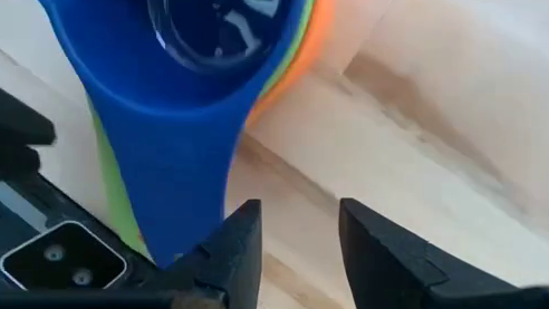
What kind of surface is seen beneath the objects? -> They are on a pale, wood-look surface with brown streaks.
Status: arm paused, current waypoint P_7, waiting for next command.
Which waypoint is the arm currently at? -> Waypoint P_7
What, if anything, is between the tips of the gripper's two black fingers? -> Nothing is between the fingertips; only the surface below shows through the gap.
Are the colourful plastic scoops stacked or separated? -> Stacked
What is the Euclidean distance between pixel (121, 263) and the blue-purple handle seen at (172, 242) (inches)? -> 3.1 in.
How much extra distance from the camera does pixel (495, 114) have compared with pixel (151, 142) (inches)? -> 1.1 in.
Which has the larger distance to the camera, pixel (325, 71) or pixel (23, 204)? -> Pixel (23, 204).
